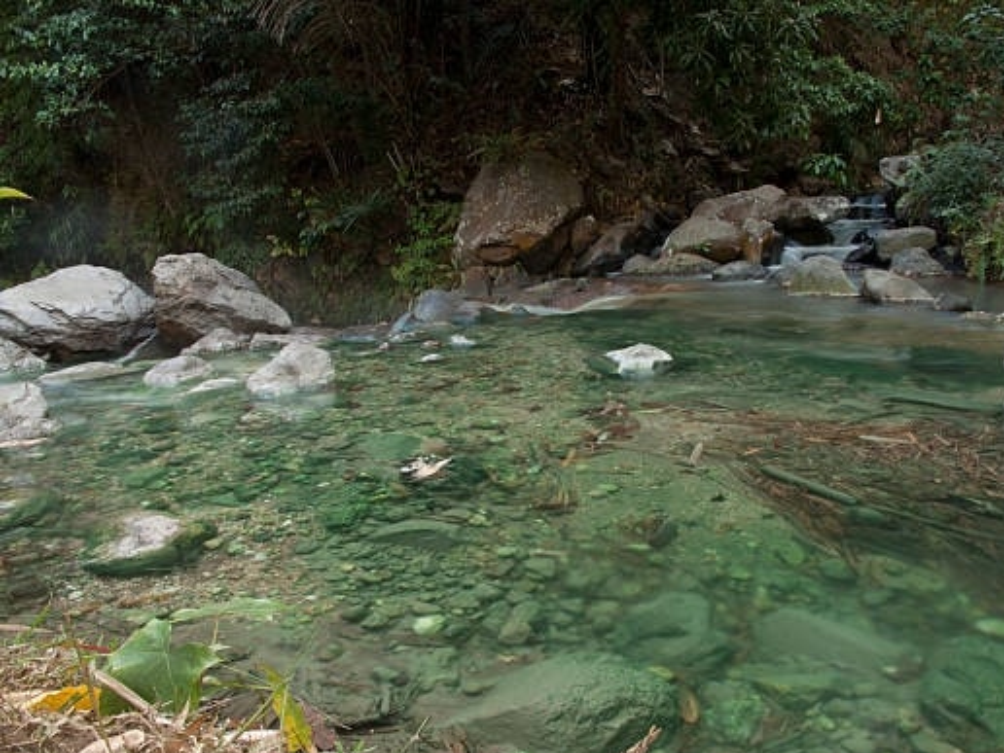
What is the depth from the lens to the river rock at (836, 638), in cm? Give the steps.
Opposite edges: (753, 624), (920, 659)
True size across the view ≈ 38.8 cm
Size in the image = √((920 - 753)² + (659 - 624)²) = 171 px
Focal length ≈ 780 px
Distance from the camera = focal length · true size / size in the image = 780 · 38.8 / 171 = 177.0 cm
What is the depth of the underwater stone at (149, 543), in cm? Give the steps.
Opposite edges: (90, 552), (215, 534)
True size across the view ≈ 36.8 cm
Size in the image = √((215 - 90)² + (552 - 534)²) = 126 px
Distance from the camera = focal length · true size / size in the image = 780 · 36.8 / 126 = 227.8 cm
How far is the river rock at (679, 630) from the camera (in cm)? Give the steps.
Opposite edges: (614, 636), (729, 637)
True size across the view ≈ 27.0 cm
Size in the image = √((729 - 614)² + (637 - 636)²) = 115 px
Distance from the camera = focal length · true size / size in the image = 780 · 27.0 / 115 = 183.1 cm
